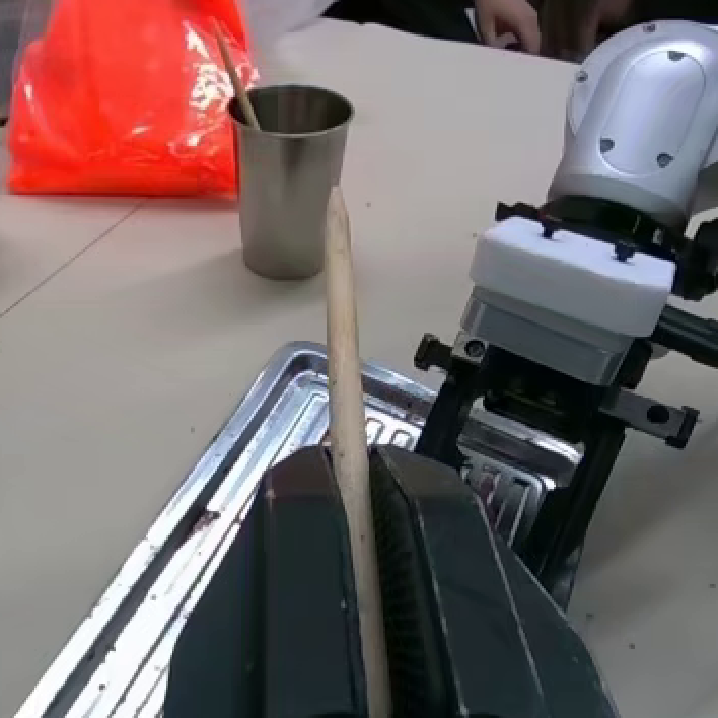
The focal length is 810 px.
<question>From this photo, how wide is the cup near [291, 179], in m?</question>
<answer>Roughly 0.051 m.</answer>
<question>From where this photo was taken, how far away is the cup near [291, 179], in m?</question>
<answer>Estimated at 0.400 m.</answer>
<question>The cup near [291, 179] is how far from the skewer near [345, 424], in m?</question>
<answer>They're about 0.327 m apart.</answer>
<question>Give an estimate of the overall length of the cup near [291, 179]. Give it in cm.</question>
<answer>I'd say 10.6 cm.</answer>
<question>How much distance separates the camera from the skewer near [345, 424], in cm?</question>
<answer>Somewhere near 9.8 cm.</answer>
